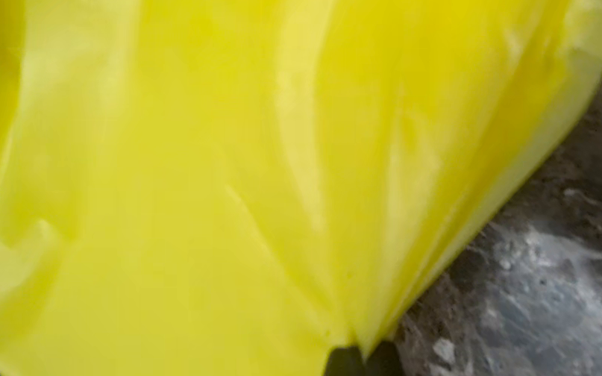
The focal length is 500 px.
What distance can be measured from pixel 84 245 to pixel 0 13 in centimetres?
7.3

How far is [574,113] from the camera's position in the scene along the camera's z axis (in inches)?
4.94

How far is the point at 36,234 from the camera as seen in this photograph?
0.18m

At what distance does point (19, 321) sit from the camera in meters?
0.20

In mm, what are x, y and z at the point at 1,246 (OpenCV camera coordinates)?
(-99, 16, 185)

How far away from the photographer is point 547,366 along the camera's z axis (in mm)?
149

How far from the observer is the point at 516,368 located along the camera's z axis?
6.10 inches

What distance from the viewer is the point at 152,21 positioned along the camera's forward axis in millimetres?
146

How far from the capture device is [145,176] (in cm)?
16.3

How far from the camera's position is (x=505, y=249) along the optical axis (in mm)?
149

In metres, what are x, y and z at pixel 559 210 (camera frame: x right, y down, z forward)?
(0.072, 0.006, 0.136)

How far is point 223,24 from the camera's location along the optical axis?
13.5 centimetres

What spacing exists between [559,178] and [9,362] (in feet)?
0.65

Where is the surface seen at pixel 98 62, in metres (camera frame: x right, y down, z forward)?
(-0.061, -0.037, 0.155)
